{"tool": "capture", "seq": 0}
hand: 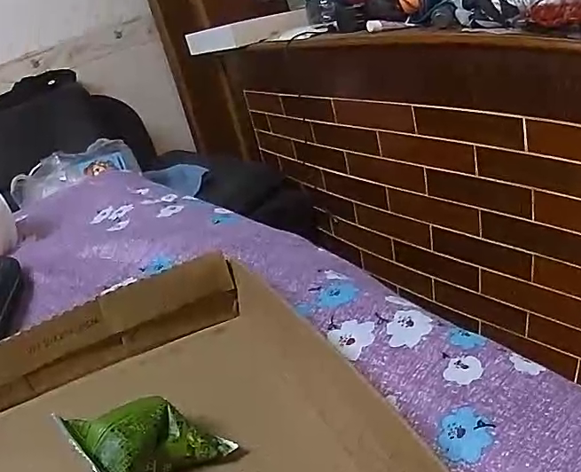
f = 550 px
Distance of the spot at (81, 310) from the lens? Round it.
27 centimetres.
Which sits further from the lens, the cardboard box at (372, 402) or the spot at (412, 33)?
The spot at (412, 33).
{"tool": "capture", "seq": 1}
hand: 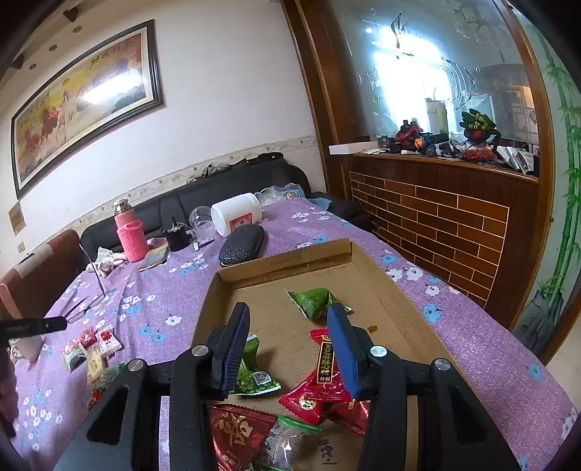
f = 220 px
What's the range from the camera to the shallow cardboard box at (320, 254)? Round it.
32 centimetres.
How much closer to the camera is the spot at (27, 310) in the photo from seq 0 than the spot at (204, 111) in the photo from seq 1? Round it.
103 centimetres.
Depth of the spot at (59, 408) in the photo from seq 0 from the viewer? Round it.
25 centimetres.
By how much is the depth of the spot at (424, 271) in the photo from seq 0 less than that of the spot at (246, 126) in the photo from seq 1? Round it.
54 centimetres.
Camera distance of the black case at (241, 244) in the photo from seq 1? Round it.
39 centimetres.
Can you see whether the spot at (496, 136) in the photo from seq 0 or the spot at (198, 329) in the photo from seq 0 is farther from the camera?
The spot at (496, 136) in the photo from seq 0.
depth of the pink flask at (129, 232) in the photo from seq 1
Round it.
51 centimetres.
